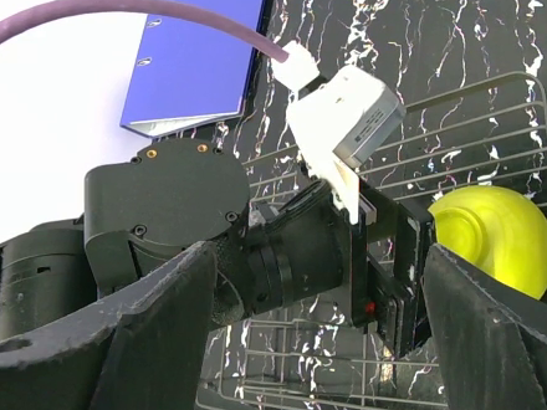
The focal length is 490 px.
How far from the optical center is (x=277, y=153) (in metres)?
0.650

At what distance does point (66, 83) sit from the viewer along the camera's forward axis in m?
0.881

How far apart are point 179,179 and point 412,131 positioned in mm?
349

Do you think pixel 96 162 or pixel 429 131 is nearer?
pixel 429 131

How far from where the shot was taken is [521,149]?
1.323 ft

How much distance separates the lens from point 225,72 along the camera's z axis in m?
0.770

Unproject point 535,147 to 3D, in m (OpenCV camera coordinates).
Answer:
(0.224, -0.049, 0.394)

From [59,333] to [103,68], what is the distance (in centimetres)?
92.5

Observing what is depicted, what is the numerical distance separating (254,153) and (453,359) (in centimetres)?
59.8

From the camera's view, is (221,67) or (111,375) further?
(221,67)

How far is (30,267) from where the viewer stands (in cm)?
24.1

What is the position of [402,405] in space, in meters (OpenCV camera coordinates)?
(0.116, 0.181, 0.433)

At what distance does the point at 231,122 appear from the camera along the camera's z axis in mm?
763

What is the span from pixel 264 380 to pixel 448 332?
49.0cm

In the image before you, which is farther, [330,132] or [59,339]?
[330,132]

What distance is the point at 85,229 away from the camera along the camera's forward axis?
199 millimetres

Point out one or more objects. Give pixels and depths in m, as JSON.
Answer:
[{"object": "bowl", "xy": [502, 239], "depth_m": 0.324}]

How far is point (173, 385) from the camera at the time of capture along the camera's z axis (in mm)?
113
